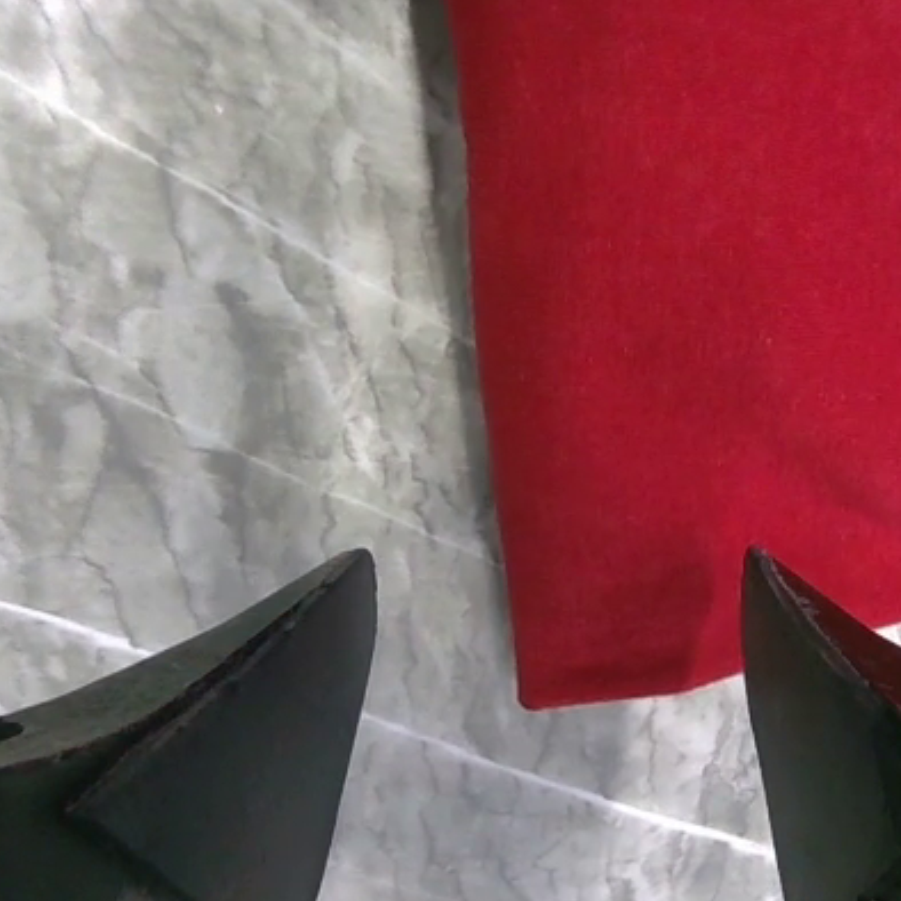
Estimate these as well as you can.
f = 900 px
am i left of the red cloth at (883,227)
(A) No (B) Yes
Answer: B
At what distance from the camera does the red cloth appear?
(A) 15.8 centimetres (B) 32.1 centimetres
Answer: A
